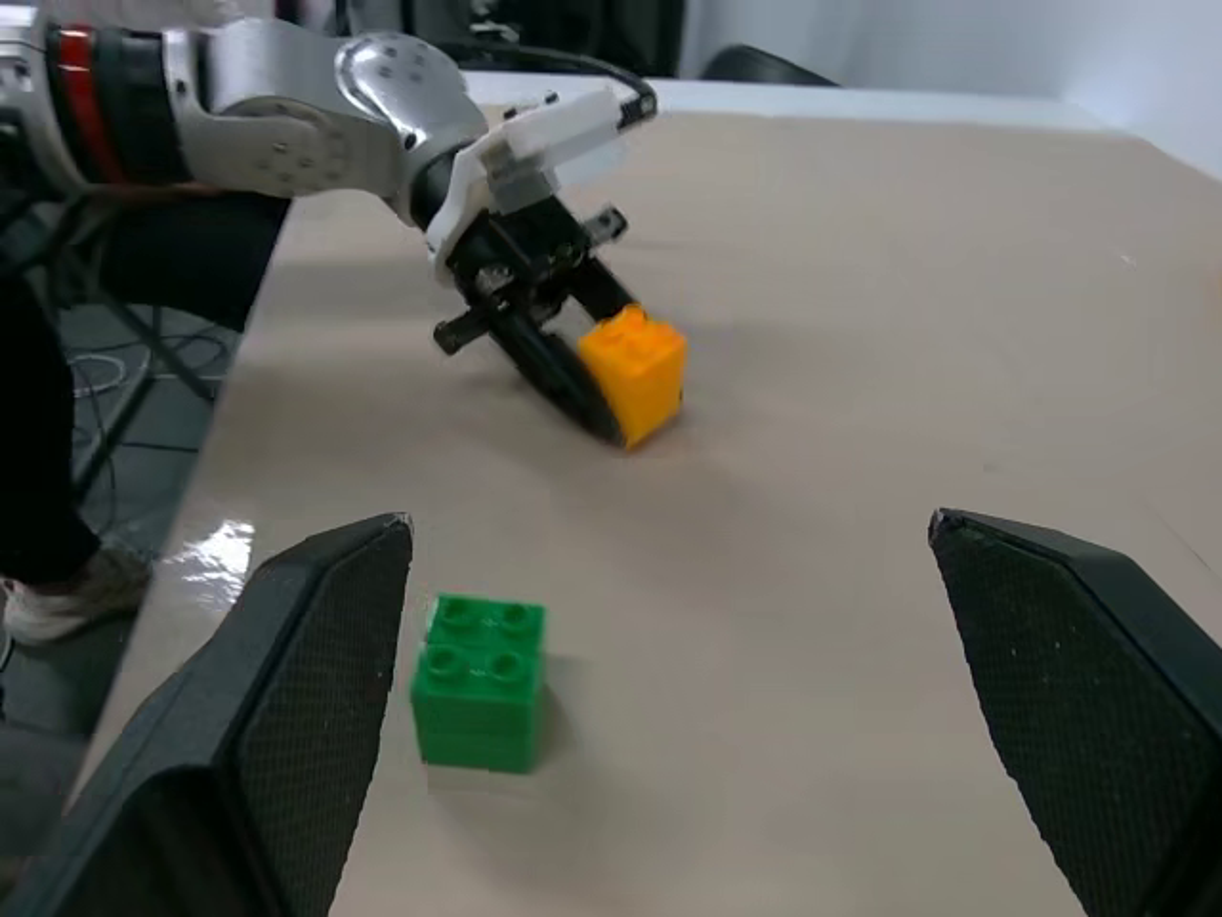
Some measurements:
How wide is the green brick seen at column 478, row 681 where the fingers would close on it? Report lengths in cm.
Just about 3.1 centimetres.
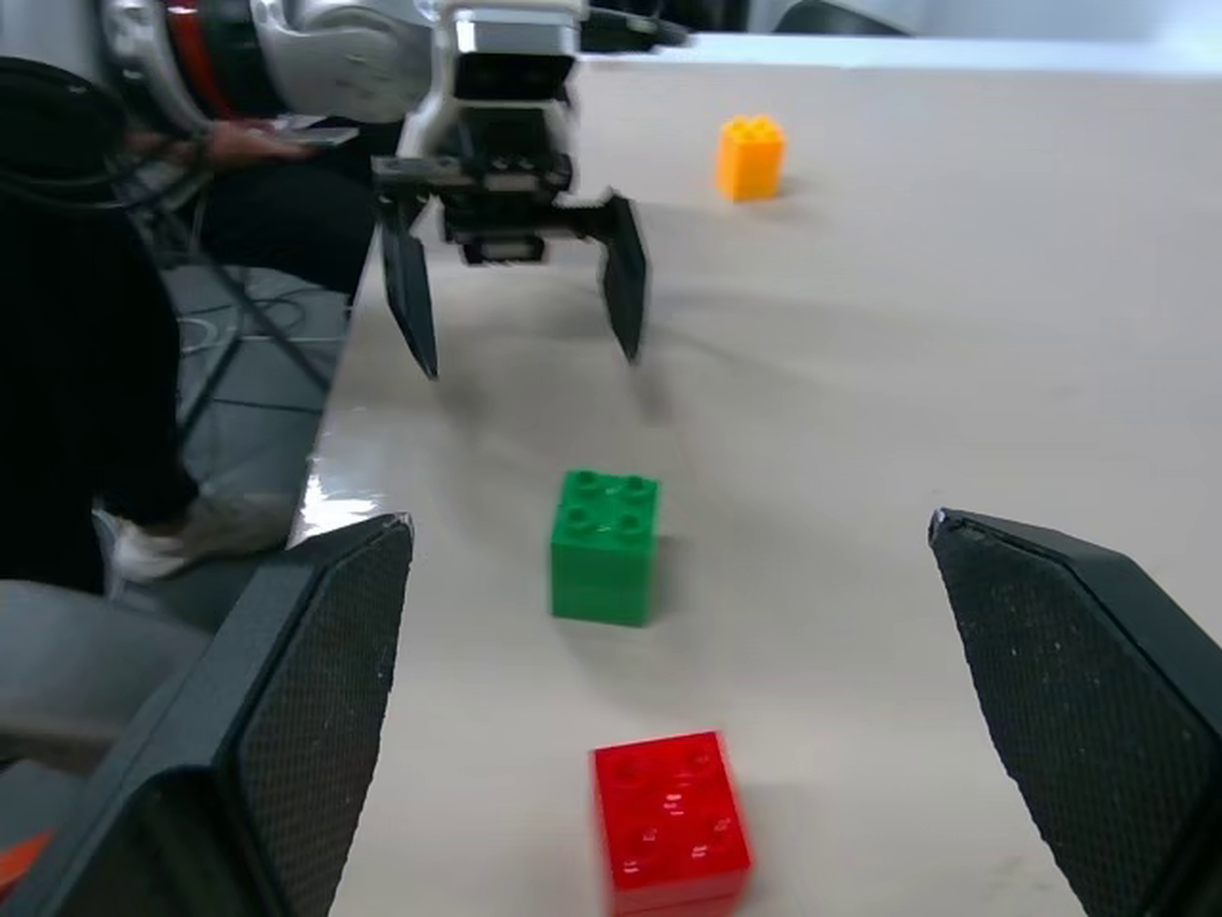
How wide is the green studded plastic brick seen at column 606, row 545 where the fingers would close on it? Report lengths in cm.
Just about 3.0 centimetres.
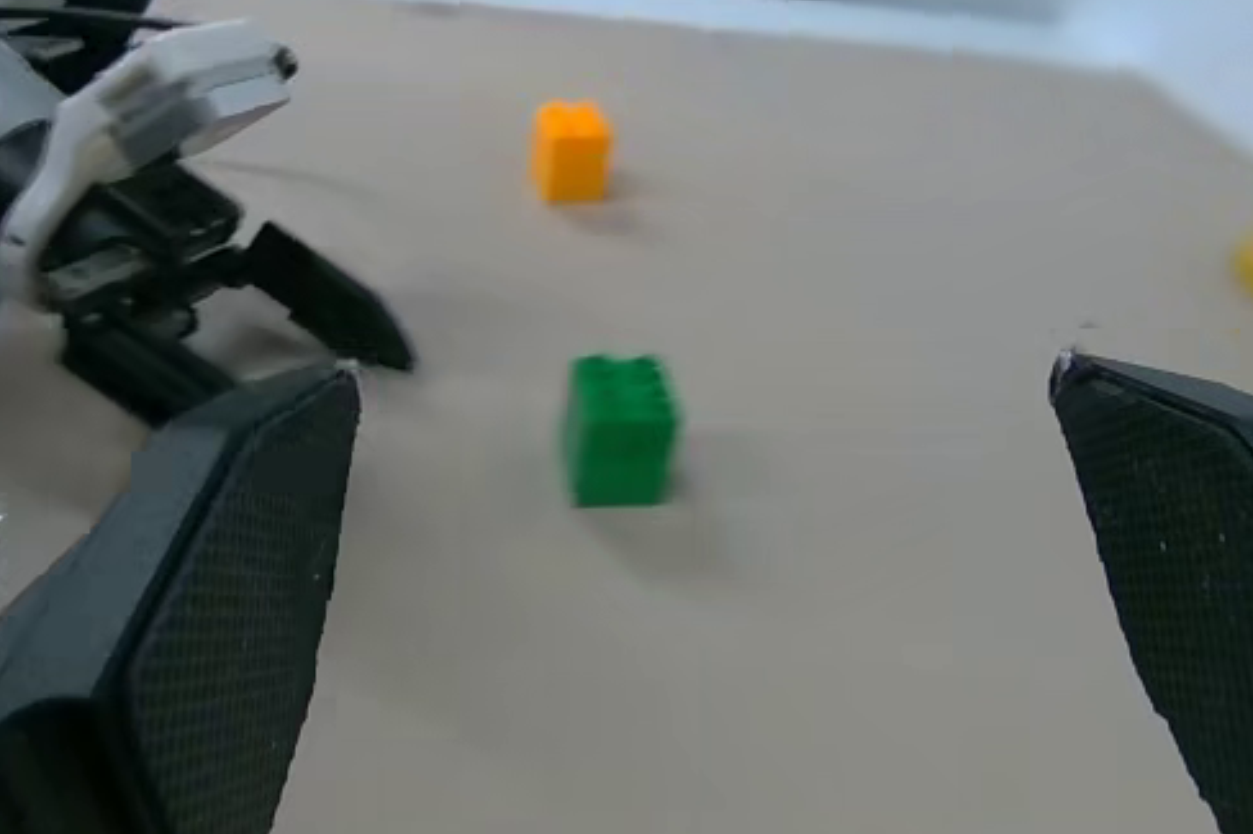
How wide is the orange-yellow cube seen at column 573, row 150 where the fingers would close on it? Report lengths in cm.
Just about 3.6 centimetres.
